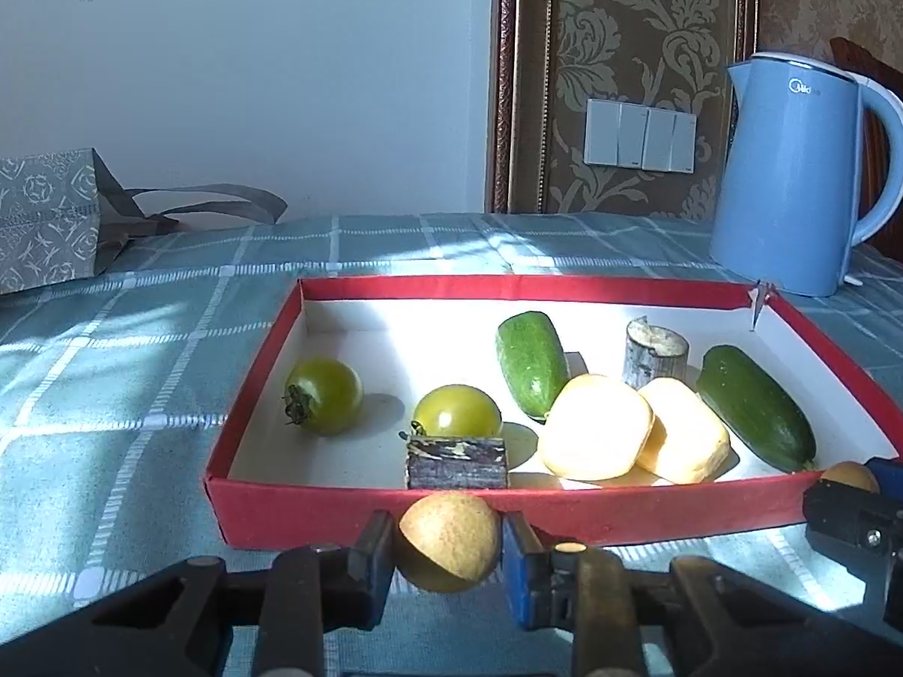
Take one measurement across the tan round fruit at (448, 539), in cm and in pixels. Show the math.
Actual size ≈ 2.6 cm
Opposite edges: (448, 491), (448, 592)
Size in the image = 592 - 491 = 101 px
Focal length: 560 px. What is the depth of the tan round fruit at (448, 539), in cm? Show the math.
Depth = focal length × actual size / size in the image = 560 × 2.6 / 101 = 14.4 cm
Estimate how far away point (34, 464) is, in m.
0.213
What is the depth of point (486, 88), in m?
0.614
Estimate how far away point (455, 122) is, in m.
0.658
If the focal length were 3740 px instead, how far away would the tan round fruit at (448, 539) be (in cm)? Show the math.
Depth = focal length × actual size / size in the image = 3740 × 2.6 / 101 = 96.3 cm
